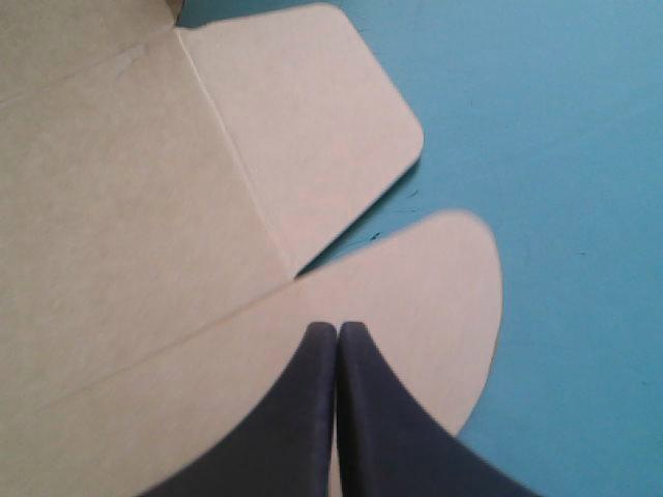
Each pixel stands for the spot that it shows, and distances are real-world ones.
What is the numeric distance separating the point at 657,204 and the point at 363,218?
5.51 inches

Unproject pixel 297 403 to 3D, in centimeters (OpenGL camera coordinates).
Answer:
(-0.5, -2.9, -8.3)

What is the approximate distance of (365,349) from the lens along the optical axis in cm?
10.3

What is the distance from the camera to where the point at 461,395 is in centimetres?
21.6

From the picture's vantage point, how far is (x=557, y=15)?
1.009 ft

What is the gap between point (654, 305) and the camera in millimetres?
225

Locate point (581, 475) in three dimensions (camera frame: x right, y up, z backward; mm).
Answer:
(97, -97, -199)

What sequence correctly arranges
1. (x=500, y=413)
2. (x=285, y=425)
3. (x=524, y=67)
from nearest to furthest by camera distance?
(x=285, y=425), (x=500, y=413), (x=524, y=67)

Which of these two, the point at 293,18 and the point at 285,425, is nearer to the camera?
the point at 285,425

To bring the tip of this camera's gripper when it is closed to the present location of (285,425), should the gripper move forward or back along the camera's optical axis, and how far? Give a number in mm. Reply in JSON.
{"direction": "back", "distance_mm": 46}

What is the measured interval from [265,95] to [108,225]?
0.113 meters

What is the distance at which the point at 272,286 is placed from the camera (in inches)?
9.65

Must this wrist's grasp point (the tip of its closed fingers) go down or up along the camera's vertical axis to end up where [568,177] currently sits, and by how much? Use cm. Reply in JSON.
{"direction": "up", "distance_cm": 5.6}

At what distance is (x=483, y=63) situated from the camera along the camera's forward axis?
11.64 inches

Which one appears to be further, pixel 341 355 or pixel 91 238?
pixel 91 238

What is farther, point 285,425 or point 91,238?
point 91,238

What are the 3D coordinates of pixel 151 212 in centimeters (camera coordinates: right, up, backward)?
(-9.3, 0.6, -26.9)

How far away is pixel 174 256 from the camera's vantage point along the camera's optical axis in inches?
10.08

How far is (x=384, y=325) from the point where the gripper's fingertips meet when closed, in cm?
11.3

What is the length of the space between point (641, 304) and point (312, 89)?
0.199 meters

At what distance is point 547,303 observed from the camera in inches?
9.02

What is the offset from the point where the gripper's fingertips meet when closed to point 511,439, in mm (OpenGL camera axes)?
(71, -54, -84)

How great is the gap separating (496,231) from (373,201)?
2.44 inches

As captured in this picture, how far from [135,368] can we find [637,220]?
242 millimetres

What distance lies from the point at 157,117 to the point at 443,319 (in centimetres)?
19.5

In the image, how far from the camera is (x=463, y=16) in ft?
1.034

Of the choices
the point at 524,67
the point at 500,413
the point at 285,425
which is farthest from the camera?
the point at 524,67
